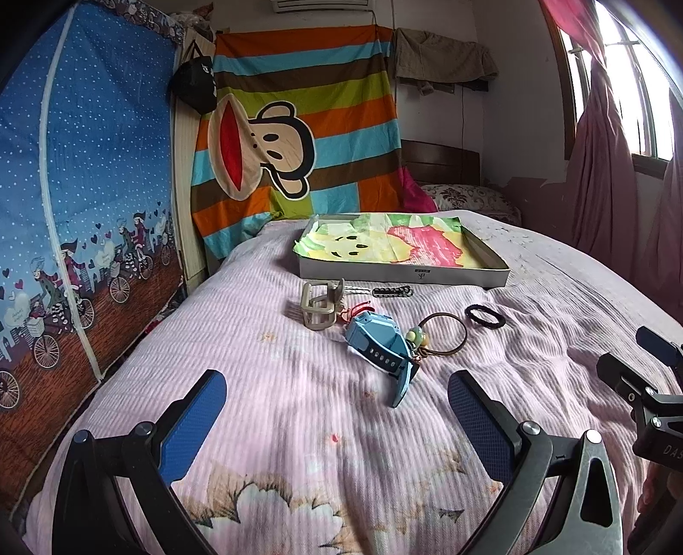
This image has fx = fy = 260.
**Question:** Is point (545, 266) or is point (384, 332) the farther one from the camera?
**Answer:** point (545, 266)

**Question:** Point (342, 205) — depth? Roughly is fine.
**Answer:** 153 cm

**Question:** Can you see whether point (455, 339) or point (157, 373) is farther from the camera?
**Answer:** point (455, 339)

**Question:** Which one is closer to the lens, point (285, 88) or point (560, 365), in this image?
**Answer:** point (560, 365)

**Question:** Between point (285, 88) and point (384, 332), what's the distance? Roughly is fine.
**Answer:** 177 cm

